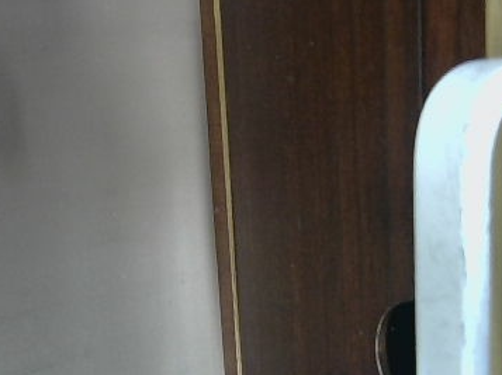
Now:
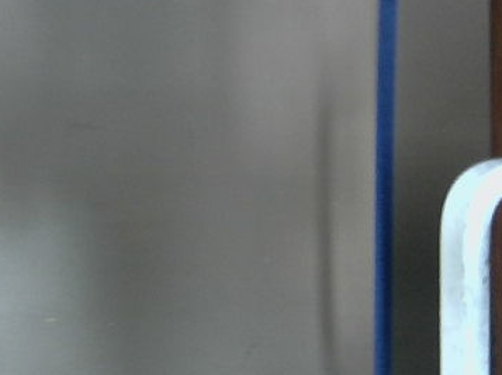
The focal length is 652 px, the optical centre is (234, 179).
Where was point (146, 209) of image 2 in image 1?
out of view
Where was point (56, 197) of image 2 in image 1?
out of view
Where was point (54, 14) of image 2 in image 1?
out of view
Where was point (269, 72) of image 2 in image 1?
out of view
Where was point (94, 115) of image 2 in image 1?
out of view
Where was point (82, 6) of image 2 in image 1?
out of view
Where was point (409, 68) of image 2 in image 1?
out of view
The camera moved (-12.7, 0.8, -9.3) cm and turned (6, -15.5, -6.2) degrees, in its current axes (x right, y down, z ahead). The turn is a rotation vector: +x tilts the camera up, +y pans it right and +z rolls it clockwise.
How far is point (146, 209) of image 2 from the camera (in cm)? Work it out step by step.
In image 1: out of view, so can't triangulate
Depth ≈ 29.4 cm
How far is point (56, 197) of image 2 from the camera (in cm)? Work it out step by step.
In image 1: out of view, so can't triangulate
Depth ≈ 28.4 cm
